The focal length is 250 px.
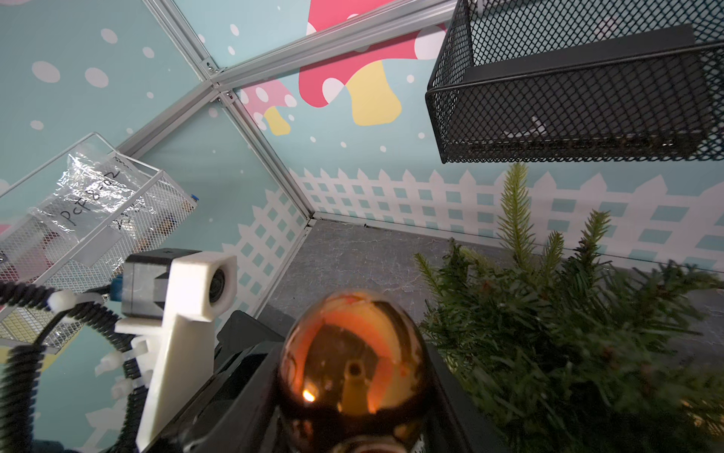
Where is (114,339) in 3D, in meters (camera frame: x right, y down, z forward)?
(-0.129, 0.059, 0.135)

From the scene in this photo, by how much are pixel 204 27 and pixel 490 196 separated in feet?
2.11

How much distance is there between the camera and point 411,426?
0.06 m

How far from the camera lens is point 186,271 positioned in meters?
0.13

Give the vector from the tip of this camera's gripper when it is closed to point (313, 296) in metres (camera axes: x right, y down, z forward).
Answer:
(-0.110, 0.123, 0.530)

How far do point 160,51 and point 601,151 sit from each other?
69.5 centimetres

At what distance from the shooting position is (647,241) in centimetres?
41.1

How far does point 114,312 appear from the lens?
136 mm

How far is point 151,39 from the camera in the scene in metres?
0.48

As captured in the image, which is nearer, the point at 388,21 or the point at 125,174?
the point at 388,21

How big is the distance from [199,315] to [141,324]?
1.18 inches

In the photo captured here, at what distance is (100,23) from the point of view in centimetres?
42.4

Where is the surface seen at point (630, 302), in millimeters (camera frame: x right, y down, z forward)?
(132, 37, 122)

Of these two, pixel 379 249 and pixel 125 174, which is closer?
pixel 125 174

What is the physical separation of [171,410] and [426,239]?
21.32 inches

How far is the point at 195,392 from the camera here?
0.15 m

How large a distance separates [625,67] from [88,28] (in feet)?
2.25

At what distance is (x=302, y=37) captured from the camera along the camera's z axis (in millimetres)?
415

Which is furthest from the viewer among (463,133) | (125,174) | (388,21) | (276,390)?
(125,174)

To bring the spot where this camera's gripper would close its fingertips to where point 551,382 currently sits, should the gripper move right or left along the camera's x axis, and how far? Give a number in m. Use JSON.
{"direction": "right", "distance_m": 0.079}

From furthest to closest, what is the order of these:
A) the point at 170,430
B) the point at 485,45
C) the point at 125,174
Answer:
the point at 125,174
the point at 485,45
the point at 170,430

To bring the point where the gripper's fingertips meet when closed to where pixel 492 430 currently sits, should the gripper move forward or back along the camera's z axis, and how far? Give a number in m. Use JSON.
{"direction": "back", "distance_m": 0.040}

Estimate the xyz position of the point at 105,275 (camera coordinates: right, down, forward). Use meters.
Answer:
(-0.357, 0.073, 0.359)

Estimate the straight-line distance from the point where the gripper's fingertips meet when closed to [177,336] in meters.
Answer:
0.10

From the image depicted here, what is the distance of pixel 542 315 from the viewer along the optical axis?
120 mm

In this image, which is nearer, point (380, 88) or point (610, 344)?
point (610, 344)

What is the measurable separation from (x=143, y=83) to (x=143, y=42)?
6.8 cm
